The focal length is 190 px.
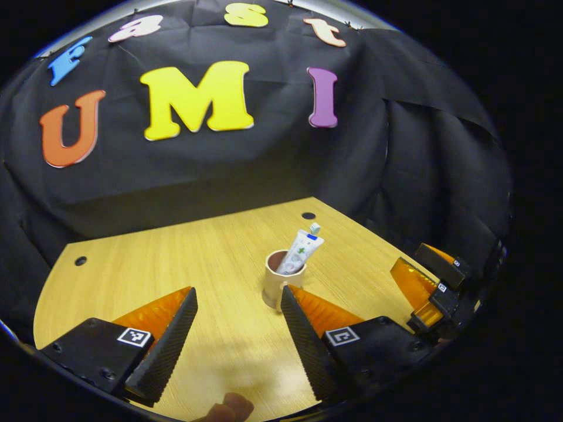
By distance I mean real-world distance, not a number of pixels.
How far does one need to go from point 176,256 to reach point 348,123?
737 mm

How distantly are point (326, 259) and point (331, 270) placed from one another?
3.7 cm

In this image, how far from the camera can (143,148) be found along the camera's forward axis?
327mm

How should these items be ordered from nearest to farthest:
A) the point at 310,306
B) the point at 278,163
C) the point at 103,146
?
1. the point at 310,306
2. the point at 103,146
3. the point at 278,163

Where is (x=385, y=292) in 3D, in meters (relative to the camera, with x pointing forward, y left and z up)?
(0.324, -0.234, -0.189)

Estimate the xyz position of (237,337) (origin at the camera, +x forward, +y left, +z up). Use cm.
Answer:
(24.9, 6.2, -24.9)

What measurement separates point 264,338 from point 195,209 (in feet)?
1.392

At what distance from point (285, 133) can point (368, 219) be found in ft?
1.810

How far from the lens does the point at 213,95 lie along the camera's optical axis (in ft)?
1.190

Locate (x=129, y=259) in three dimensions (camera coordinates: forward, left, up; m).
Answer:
(0.350, 0.384, -0.146)

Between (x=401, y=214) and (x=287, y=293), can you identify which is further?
(x=401, y=214)

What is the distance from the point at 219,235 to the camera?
19.59 inches

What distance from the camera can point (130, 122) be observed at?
273mm

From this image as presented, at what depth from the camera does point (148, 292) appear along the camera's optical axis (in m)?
0.286

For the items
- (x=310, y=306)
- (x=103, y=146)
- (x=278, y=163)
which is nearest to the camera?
(x=310, y=306)

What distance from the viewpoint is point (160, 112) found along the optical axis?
1.017ft

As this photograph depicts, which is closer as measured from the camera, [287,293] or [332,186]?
[287,293]

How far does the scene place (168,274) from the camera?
346 mm

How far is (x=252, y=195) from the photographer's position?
1.901ft

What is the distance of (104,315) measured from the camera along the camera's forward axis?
18.5 cm

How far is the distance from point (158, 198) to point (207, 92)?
348mm

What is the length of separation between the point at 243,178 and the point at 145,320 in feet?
1.642
